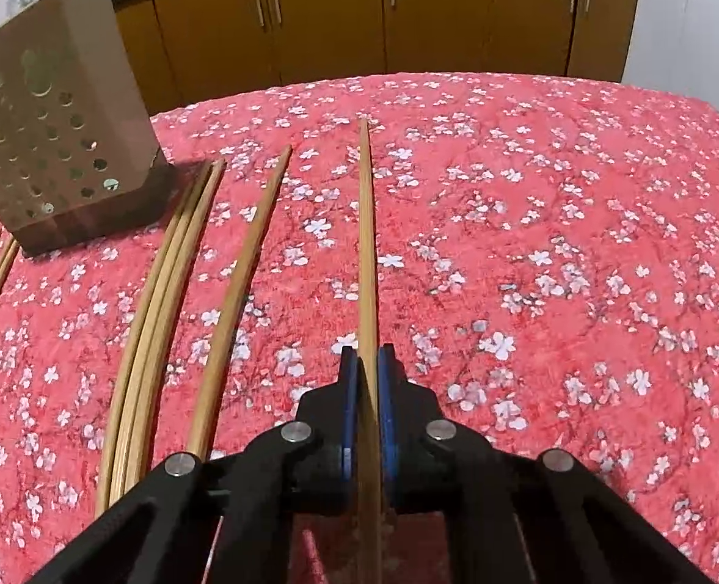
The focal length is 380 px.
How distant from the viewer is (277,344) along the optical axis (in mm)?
141

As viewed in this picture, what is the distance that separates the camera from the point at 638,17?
0.961 metres

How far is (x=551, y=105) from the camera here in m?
0.248

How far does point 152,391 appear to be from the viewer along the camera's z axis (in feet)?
0.420

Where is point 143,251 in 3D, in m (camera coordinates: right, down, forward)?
(-0.116, -0.019, 0.178)

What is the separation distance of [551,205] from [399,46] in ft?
4.072

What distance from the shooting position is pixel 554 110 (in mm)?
242

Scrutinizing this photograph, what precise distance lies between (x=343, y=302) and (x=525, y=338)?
0.073 meters

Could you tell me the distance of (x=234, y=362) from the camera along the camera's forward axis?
0.137 metres

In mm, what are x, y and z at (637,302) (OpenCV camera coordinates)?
(124, 7, 136)

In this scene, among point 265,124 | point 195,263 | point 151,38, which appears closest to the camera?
point 195,263

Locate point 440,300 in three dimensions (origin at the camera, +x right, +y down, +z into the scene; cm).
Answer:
(3.2, 0.4, 14.7)

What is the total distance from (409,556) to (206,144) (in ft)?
0.860

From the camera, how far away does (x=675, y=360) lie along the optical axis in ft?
0.381

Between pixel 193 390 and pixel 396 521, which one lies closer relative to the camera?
pixel 396 521

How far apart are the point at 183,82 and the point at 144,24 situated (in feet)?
0.905

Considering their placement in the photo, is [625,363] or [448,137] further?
[448,137]

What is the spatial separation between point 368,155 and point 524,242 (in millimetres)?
102

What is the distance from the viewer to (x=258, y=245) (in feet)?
0.566

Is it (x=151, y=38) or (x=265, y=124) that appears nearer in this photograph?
(x=265, y=124)

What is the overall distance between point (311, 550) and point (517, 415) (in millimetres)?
80

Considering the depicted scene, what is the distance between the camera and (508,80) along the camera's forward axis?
0.909ft

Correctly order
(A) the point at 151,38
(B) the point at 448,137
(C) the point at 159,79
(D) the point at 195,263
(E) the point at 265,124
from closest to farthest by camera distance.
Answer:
(D) the point at 195,263 → (B) the point at 448,137 → (E) the point at 265,124 → (A) the point at 151,38 → (C) the point at 159,79
